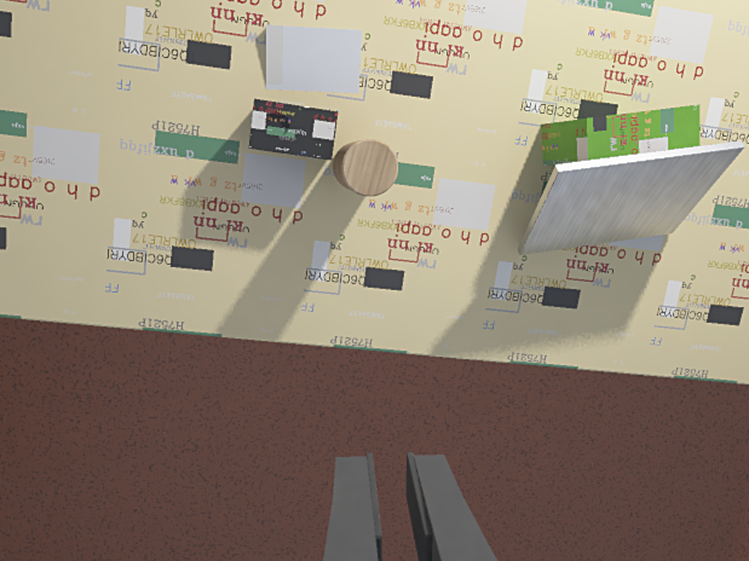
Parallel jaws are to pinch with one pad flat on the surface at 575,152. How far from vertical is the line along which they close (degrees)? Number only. 90
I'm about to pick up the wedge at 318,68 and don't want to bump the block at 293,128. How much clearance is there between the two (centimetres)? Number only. 1.3
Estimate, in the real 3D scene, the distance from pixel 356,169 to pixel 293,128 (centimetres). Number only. 6.9
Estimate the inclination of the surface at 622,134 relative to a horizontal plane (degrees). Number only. 0
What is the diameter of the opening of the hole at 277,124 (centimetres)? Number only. 1.9
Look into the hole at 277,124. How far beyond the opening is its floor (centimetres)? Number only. 0.4
